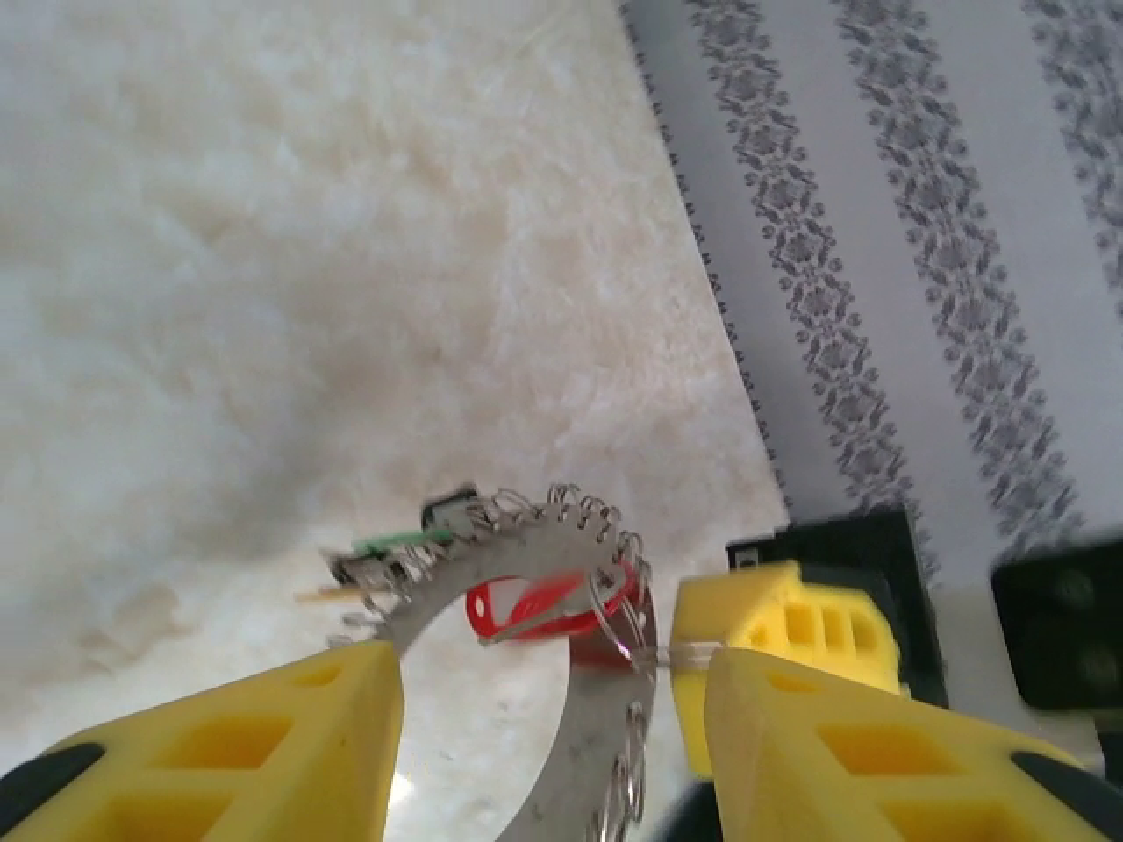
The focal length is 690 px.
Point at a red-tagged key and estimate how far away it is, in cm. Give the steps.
Location: (555, 606)
Edge pixels: (548, 577), (554, 635)
Apparent size = √((554 − 548)² + (635 − 577)²) = 58 px
True size ≈ 1.5 cm
Distance from the camera = focal length × true size ÷ apparent size = 690 × 1.5 ÷ 58 = 17.8 cm
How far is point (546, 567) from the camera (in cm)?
19.1
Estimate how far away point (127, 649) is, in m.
0.28
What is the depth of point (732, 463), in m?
0.67
